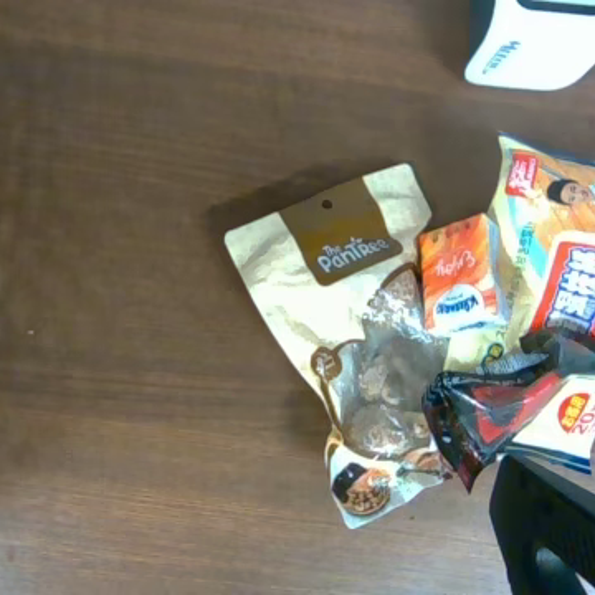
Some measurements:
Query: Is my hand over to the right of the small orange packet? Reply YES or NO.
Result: NO
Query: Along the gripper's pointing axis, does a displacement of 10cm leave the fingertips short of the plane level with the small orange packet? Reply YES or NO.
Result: YES
